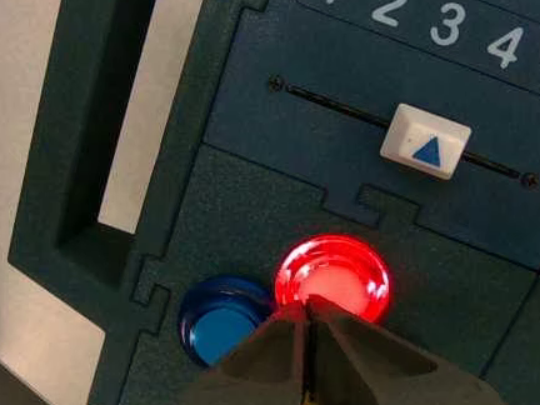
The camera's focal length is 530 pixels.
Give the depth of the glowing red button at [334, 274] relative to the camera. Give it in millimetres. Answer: 148 mm
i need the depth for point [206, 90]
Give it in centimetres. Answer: 14.4 cm
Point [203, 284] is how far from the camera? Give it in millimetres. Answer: 157 mm
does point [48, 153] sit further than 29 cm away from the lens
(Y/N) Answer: N
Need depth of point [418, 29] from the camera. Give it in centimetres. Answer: 13.3 cm
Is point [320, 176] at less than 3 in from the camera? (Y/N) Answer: N
